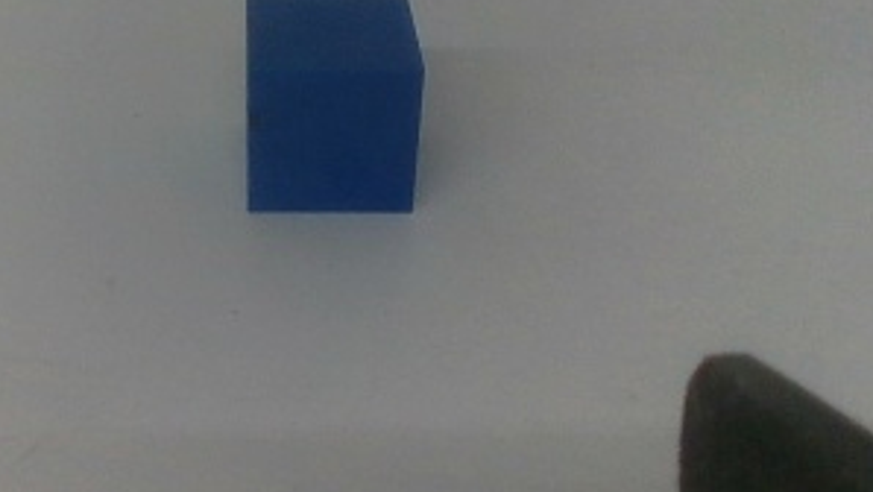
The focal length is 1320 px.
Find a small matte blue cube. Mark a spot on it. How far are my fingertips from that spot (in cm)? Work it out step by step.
Where the fingertips would meet: pixel (289, 475), depth ≈ 11.9 cm
Small matte blue cube: pixel (335, 51), depth ≈ 37.5 cm
Forward = object depth - fingertip depth = 37.5 - 11.9 = 25.6 cm
Right of the fingertips ≈ 2.2 cm
Down from the fingertips ≈ -5.3 cm
Distance = √(forward² + right² + down²) = √(25.6² + 2.2² + (-5.3)²) = 26.2 cm
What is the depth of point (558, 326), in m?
0.357
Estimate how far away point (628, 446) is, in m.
0.321
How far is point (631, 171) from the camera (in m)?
0.421
